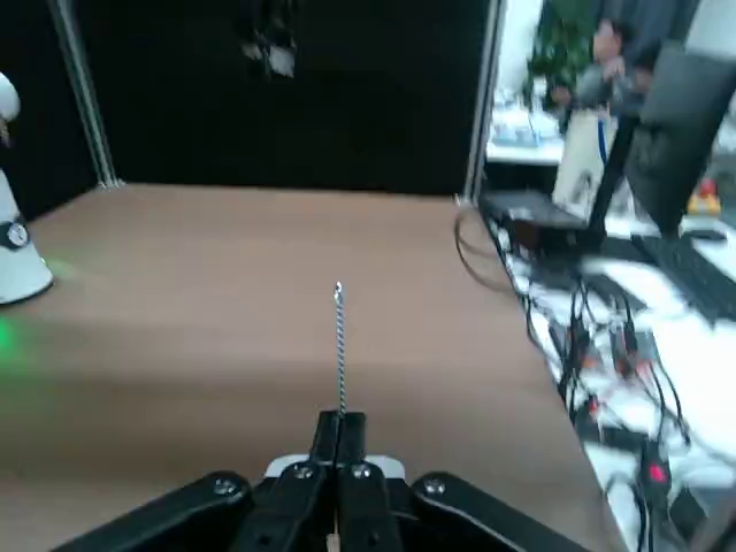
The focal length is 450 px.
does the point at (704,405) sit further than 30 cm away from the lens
Yes.
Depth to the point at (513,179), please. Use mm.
2037 mm from the camera.
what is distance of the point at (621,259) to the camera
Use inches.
That's 42.5 in.
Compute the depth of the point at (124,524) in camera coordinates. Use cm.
Its depth is about 8.9 cm.
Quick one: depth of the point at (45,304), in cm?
Close to 83.0 cm.
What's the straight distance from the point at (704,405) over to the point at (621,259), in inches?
The distance is about 19.5 in.
